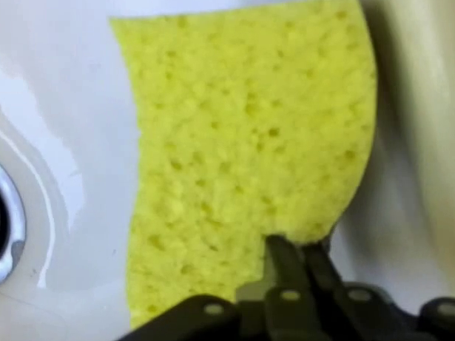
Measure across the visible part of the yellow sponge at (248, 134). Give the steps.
True size ≈ 8.8 cm
Opposite edges: (241, 8), (257, 280)
Apparent size = √((257 − 241)² + (280 − 8)²) = 272 px
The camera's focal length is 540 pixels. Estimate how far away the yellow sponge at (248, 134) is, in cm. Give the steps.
Distance from the camera = focal length × true size / apparent size = 540 × 8.8 / 272 = 17.5 cm
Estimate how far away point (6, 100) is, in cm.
32.4
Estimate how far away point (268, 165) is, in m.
0.175
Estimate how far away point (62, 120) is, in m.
0.326
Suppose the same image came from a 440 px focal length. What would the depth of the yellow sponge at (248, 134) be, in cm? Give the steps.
Distance from the camera = focal length × true size / apparent size = 440 × 8.8 / 272 = 14.2 cm
